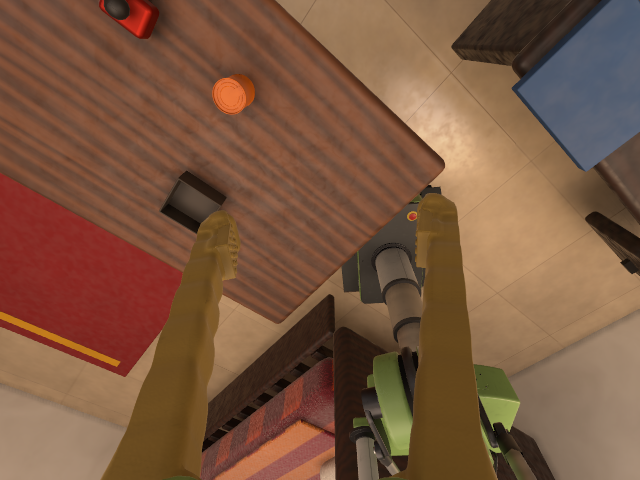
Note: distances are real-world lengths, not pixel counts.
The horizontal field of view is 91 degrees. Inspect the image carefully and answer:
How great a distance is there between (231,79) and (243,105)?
0.046 m

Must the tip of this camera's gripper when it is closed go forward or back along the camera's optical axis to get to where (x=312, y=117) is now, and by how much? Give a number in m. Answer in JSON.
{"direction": "forward", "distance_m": 0.495}

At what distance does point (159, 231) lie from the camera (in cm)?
83.1

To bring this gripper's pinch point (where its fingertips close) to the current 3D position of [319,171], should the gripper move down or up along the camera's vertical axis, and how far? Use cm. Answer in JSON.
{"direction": "up", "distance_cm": 15.1}

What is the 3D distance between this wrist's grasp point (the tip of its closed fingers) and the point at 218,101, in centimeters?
51.3

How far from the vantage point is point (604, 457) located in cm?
176.4

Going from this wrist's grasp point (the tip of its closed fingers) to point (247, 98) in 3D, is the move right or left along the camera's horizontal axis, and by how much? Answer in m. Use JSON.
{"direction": "left", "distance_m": 0.139}

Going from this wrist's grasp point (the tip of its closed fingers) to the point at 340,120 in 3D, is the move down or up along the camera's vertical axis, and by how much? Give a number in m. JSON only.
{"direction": "up", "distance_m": 0.247}

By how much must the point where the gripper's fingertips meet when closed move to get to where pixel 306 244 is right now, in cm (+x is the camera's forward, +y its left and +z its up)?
(66.9, 3.9, -2.2)

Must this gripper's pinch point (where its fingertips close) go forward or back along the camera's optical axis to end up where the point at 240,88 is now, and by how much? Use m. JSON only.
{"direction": "forward", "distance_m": 0.392}

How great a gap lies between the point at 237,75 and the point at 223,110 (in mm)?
82

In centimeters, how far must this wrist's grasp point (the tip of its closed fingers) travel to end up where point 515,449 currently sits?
31.6

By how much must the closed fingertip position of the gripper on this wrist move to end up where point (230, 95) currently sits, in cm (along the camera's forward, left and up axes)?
(40.1, 16.7, 25.6)

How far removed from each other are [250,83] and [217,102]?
88mm

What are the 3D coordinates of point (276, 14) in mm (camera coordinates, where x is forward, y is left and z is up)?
(575, 80, 414)

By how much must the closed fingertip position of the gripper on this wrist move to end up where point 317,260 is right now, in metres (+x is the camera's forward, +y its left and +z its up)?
(0.697, 0.010, -0.067)

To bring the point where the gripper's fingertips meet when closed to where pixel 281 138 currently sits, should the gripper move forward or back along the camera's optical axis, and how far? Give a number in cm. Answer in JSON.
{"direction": "forward", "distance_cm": 52.0}

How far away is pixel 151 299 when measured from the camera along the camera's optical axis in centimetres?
203.4

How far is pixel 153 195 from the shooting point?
0.775m

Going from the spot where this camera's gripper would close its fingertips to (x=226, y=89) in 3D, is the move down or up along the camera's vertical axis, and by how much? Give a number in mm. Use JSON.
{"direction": "up", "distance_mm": 264}
